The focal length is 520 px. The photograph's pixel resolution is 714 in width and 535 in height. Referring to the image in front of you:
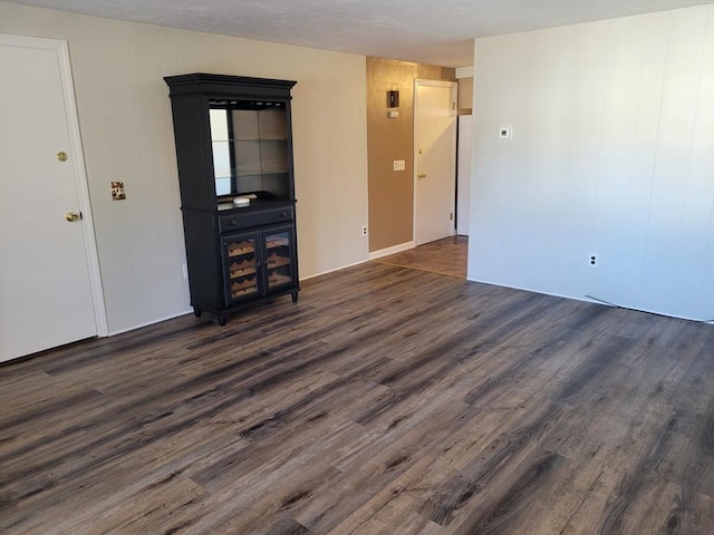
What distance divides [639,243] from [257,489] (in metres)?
3.68

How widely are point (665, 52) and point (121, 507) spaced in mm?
4645

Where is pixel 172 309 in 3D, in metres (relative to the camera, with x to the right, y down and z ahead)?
(-1.61, 0.36, 4.54)

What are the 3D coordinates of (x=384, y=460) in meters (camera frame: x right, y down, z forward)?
(0.13, 0.94, 2.52)

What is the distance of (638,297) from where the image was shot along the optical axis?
4.49 metres

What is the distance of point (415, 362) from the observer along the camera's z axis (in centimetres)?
358

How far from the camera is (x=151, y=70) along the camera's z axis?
13.5 feet

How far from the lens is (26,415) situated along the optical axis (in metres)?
3.02

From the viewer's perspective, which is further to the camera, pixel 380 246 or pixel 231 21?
pixel 380 246

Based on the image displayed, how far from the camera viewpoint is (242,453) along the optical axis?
2.62m

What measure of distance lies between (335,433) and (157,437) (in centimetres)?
94

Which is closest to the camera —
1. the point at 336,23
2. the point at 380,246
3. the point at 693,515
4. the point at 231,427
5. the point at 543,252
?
the point at 693,515

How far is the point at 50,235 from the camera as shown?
3762 mm

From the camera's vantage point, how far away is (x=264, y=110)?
15.2 feet

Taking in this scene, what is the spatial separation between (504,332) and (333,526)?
2.39 m

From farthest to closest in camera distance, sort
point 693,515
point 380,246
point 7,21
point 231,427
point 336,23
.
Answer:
point 380,246
point 336,23
point 7,21
point 231,427
point 693,515

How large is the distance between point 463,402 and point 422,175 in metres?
4.46

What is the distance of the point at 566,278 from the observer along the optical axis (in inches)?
193

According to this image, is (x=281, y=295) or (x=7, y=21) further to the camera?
(x=281, y=295)

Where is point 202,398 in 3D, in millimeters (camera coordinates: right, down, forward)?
(-936, 794, 3162)

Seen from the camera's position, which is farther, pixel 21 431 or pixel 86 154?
pixel 86 154

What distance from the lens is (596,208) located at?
457 cm

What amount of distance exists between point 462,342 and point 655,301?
5.99ft
